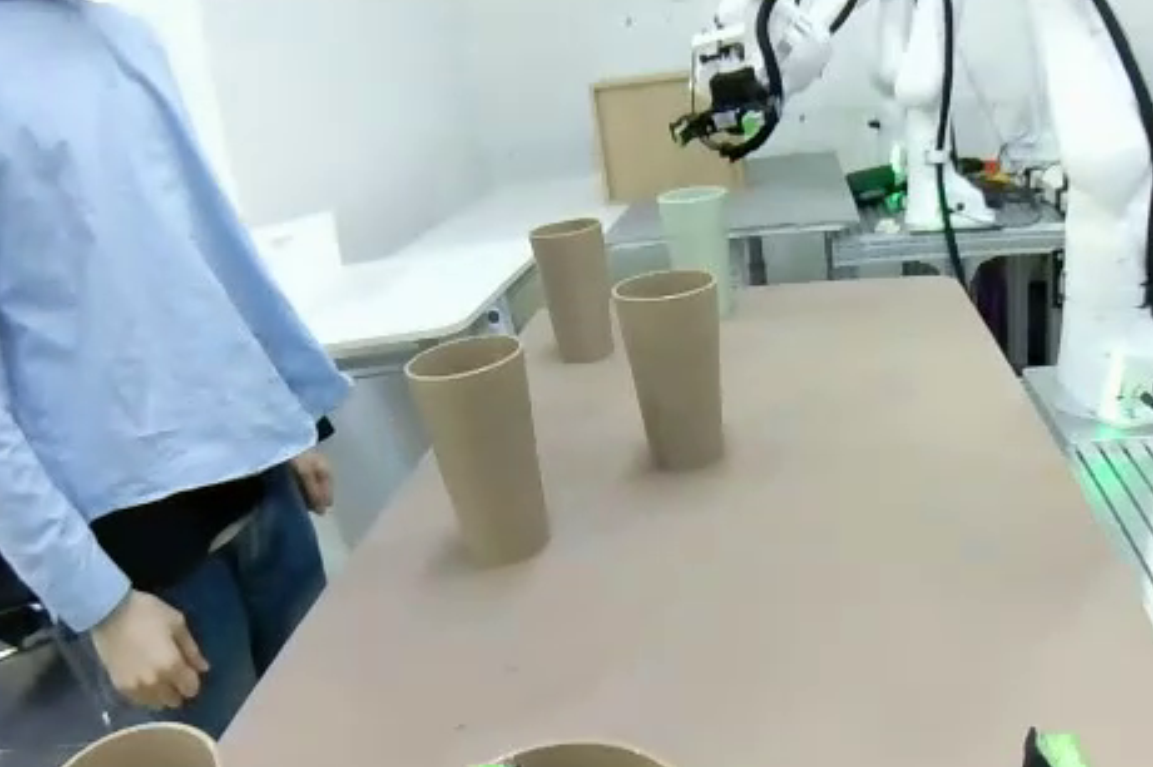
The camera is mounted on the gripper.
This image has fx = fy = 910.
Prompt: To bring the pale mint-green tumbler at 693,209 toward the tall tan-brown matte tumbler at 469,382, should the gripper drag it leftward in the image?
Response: yes

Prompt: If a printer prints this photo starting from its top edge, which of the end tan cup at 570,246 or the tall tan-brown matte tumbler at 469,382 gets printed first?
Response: the end tan cup

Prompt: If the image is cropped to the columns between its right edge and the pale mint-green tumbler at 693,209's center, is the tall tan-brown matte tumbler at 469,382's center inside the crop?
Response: no

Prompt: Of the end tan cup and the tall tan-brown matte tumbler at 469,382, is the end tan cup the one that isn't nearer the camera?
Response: yes

